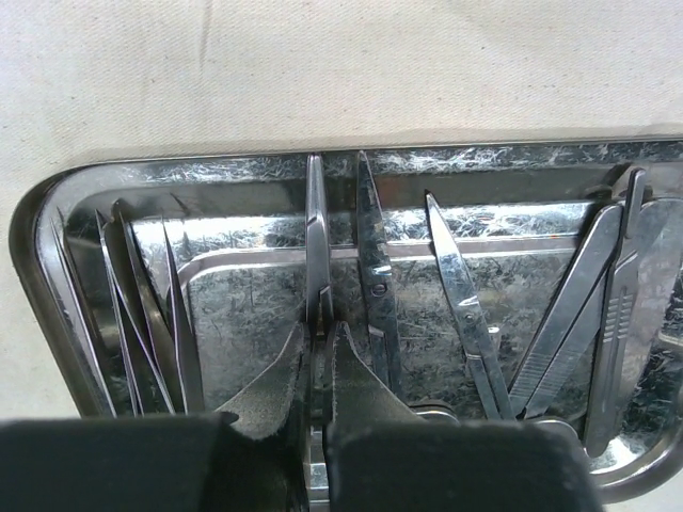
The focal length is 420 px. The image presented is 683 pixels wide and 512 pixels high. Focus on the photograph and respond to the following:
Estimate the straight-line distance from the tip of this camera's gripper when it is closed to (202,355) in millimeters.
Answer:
49

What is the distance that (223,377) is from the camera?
6.38 inches

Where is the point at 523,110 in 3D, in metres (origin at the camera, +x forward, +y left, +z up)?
(0.119, -0.050, 0.043)

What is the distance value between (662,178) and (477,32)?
0.245ft

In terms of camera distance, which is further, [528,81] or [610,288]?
[610,288]

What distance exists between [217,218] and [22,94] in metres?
0.06

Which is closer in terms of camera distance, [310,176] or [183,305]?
[310,176]

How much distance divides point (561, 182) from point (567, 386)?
89mm

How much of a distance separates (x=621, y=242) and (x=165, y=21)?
0.15m

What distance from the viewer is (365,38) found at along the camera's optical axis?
0.360 ft

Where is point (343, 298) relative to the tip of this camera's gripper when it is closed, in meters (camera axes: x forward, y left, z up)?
(-0.002, -0.006, 0.011)

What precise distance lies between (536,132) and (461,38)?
0.04 metres

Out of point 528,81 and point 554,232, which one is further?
point 554,232

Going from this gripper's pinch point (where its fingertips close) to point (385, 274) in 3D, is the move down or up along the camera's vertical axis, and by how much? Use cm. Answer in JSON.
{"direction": "up", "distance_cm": 1.9}

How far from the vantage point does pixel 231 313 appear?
5.86 inches

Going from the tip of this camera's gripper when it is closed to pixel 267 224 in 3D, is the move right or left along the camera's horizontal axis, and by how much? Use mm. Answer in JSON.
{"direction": "left", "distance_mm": 18}

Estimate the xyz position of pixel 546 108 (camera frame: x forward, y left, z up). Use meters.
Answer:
(0.118, -0.057, 0.043)

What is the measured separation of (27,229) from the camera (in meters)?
0.13

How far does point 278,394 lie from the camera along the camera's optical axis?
0.08 metres

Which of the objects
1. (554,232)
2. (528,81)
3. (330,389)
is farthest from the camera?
(554,232)

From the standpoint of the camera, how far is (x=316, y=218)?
0.416 feet

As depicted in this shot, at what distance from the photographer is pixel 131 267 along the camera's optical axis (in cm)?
13.8

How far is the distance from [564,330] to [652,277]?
0.114 ft

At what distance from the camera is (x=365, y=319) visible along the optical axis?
0.492 ft

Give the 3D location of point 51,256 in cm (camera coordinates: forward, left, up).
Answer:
(13.4, 9.7, 0.1)

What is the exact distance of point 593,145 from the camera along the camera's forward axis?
122 millimetres

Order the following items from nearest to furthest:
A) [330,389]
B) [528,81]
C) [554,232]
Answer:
[330,389]
[528,81]
[554,232]
